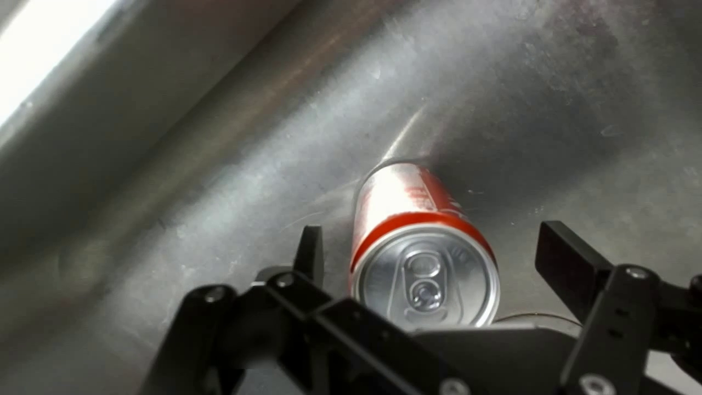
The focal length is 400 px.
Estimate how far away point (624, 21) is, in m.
0.20
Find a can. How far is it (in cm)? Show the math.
Location: (425, 247)
Endpoints: (352, 249), (486, 241)
Span in pixels = √((486 - 352)² + (249 - 241)²) = 134 px
Physical span ≈ 4.9 cm
Distance from the camera = focal length · physical span / span in pixels = 400 · 4.9 / 134 = 14.6 cm
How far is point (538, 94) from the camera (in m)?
0.22
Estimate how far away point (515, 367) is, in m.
0.09
